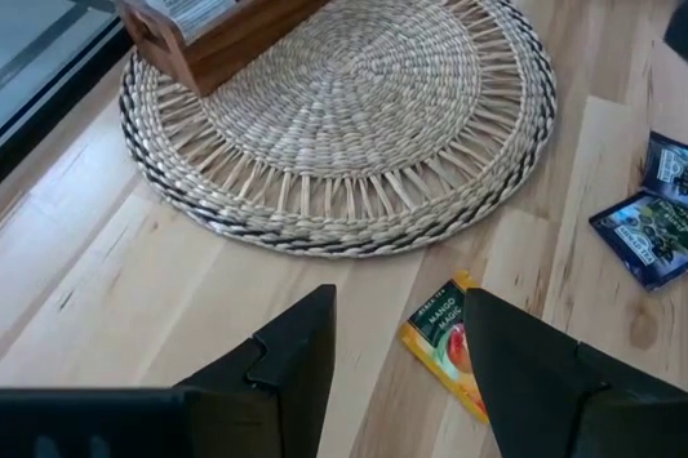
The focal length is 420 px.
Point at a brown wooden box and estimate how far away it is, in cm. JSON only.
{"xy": [200, 63], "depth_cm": 33.3}
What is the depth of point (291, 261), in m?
0.291
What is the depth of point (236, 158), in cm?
32.7
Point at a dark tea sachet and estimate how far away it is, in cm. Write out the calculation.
Location: (658, 239)
Edge pixels: (627, 199), (687, 270)
Size in the image = √((687 − 627)² + (270 − 199)²) = 93 px
True size ≈ 6.4 cm
Depth = focal length × true size / size in the image = 420 × 6.4 / 93 = 28.9 cm
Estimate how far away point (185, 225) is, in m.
0.302
